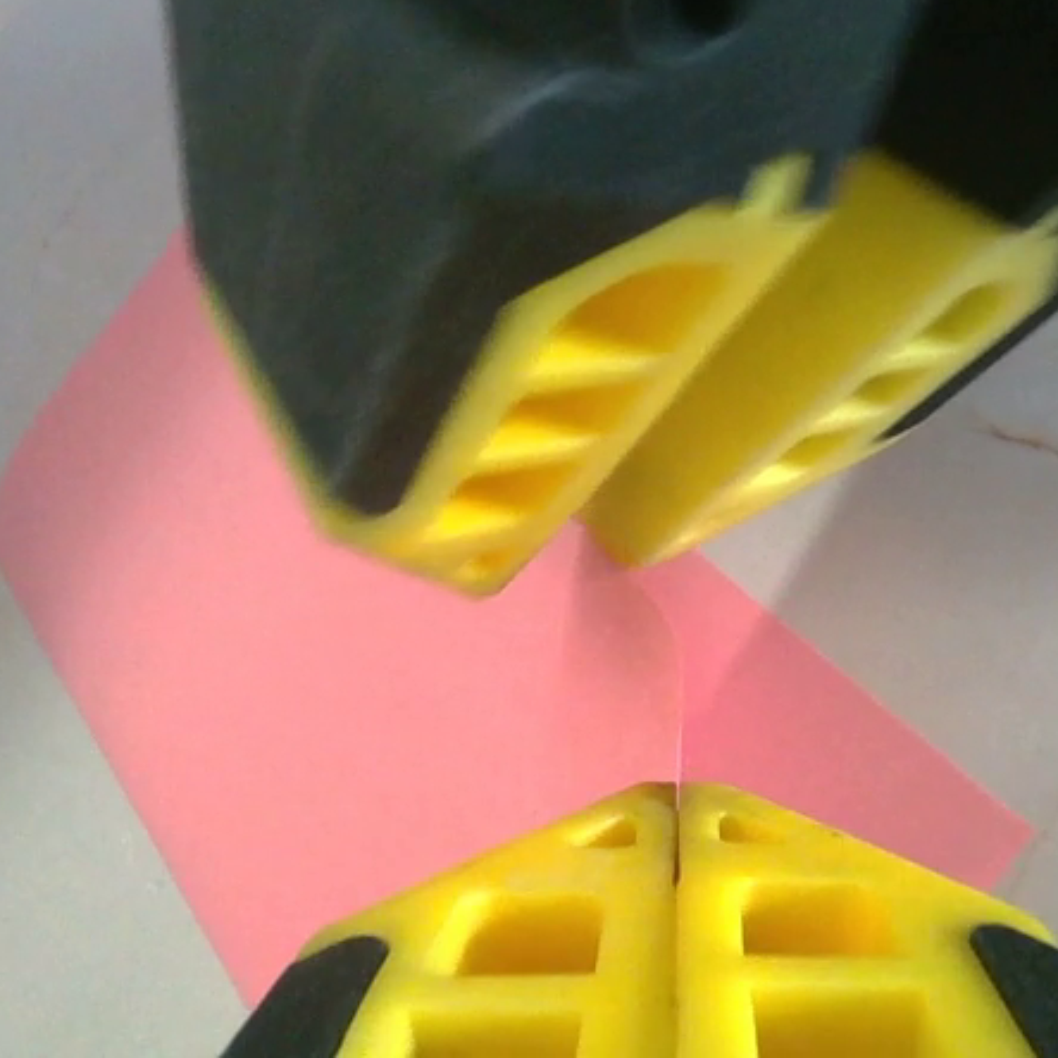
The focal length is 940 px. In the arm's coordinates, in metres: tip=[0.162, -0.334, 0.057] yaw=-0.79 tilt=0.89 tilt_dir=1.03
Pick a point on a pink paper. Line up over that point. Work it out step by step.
Pink paper: pixel (325, 725)
Where the gripper would land: (771, 849)
Gap right in the picture ≈ -0.077 m
Gap up in the picture ≈ 0.022 m
Picture right, in the arm's axes = (cos(yaw), sin(yaw)) = (cos(-0.79), sin(-0.79)) = (0.704, -0.710)
Picture up, in the arm's axes = (-sin(yaw), cos(yaw)) = (0.710, 0.704)
Move = gap right × picture right + gap up × picture up = -0.077 × (0.704, -0.710) + 0.022 × (0.710, 0.704) = (-0.039, 0.070) m
New position = tip + move = (0.162, -0.334) + (-0.039, 0.070) = (0.123, -0.264) m
Length of the move = √((-0.039)² + 0.070²) = 0.080 m
Lined up before moving (within 0.02 m)? 0.080 ≥ 0.02, so no
